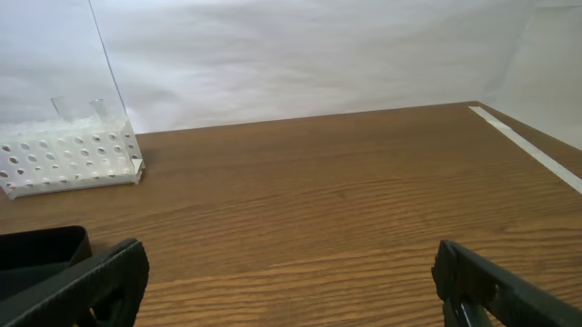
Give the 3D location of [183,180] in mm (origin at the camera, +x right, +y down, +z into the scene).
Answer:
(-165, 21, 452)

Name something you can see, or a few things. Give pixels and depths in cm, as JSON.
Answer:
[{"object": "pale strip", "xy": [532, 146], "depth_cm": 50.8}, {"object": "white wall", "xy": [318, 45], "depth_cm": 57.2}]

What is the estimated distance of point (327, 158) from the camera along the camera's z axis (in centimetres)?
49.3

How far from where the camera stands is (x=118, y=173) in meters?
0.438

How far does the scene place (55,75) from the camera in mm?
525

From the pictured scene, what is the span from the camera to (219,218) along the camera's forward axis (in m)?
0.376

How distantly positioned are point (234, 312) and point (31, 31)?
1.845 feet

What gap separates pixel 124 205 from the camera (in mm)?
405

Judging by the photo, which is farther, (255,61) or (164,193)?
(255,61)

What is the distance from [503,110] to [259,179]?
0.622 meters

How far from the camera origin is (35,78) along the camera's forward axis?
0.521m

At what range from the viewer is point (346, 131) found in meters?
0.579

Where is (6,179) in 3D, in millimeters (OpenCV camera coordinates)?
(-399, 18, 413)

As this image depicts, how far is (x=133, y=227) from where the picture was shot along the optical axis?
36.7 cm

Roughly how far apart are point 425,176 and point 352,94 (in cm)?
26.8

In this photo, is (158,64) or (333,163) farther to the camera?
(158,64)

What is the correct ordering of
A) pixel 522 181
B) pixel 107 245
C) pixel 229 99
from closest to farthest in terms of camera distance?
1. pixel 107 245
2. pixel 522 181
3. pixel 229 99

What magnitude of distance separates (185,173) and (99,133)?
5.09 inches
